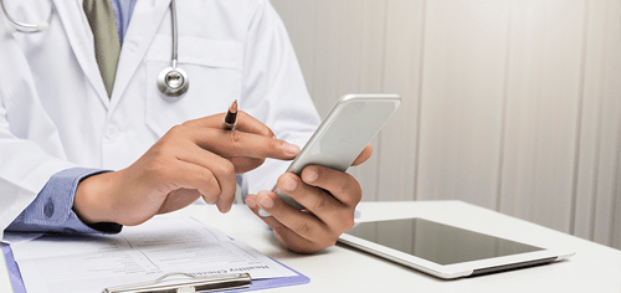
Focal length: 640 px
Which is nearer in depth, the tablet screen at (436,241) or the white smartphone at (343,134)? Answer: It looks like the white smartphone is nearer.
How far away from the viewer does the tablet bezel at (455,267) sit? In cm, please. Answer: It's about 47.3 cm away.
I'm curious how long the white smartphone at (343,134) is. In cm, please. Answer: Estimated 13.2 cm.
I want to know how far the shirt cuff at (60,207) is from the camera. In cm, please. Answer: Close to 55.9 cm.
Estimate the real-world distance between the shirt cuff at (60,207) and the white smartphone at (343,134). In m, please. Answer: Roughly 0.268 m.
